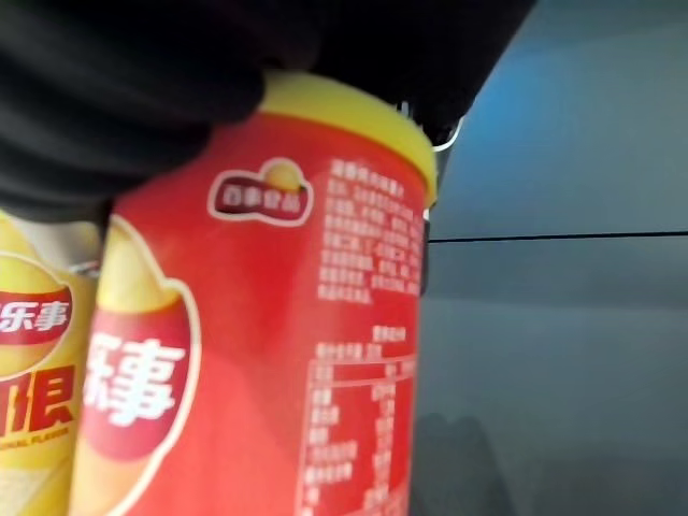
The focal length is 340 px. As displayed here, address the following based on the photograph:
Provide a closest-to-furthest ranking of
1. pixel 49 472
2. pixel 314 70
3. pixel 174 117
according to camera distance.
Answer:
1. pixel 174 117
2. pixel 314 70
3. pixel 49 472

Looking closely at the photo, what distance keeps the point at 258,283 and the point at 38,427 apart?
0.293ft

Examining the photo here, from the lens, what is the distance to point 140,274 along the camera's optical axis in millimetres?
51

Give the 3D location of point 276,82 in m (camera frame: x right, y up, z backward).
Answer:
(-0.007, 0.028, -0.050)

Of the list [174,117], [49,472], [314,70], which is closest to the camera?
[174,117]

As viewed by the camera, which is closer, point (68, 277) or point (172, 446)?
point (172, 446)

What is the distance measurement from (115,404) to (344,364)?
3.5 centimetres

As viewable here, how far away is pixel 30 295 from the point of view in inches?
3.57

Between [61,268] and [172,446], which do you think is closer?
[172,446]

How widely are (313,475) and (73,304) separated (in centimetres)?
8.4

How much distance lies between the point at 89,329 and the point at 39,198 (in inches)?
2.36

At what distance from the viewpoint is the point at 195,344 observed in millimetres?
50

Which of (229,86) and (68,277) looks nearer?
(229,86)

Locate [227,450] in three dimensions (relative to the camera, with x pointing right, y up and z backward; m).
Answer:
(-0.014, -0.025, -0.048)

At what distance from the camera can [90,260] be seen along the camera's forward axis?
7.2 cm

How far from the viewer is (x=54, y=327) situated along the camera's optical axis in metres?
0.09

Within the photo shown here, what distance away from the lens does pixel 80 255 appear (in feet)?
0.23

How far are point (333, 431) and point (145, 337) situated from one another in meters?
0.03

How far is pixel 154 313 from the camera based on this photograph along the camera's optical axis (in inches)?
1.98

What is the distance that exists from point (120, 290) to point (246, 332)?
0.02 metres

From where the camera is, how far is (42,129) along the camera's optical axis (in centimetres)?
3.9

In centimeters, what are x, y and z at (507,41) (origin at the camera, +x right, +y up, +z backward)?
(3.7, 4.8, -7.0)

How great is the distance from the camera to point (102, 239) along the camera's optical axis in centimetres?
6.6
